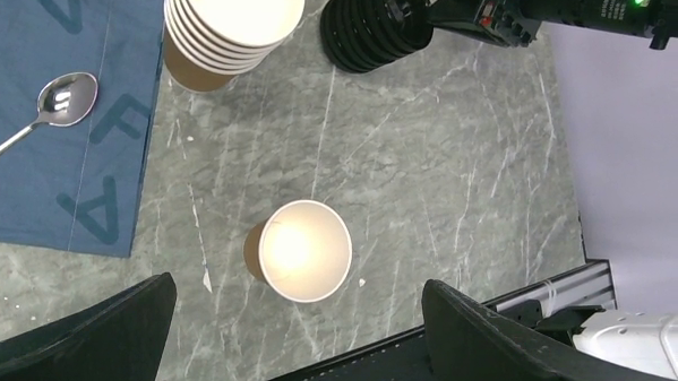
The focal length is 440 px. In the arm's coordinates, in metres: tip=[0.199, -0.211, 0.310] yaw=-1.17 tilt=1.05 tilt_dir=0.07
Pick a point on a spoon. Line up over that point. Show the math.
Spoon: pixel (68, 96)
Spot straight below the gripper: (152, 275)
Offset right in the image ~ -0.077 m
Offset up in the image ~ 0.151 m
Image right, in the arm's axes = (cos(yaw), sin(yaw)) = (cos(-1.17), sin(-1.17)) = (0.390, -0.921)
Image up, in the arm's axes = (-sin(yaw), cos(yaw)) = (0.921, 0.390)
Move = offset right * image right + offset up * image up = -0.077 * (0.390, -0.921) + 0.151 * (0.921, 0.390) = (0.109, 0.130) m
New position = tip + move = (0.199, -0.211) + (0.109, 0.130) = (0.308, -0.081) m
Length of the move = sqrt(0.109**2 + 0.130**2) = 0.170 m
Lined up before moving (within 0.02 m)? 0.170 >= 0.02, so no
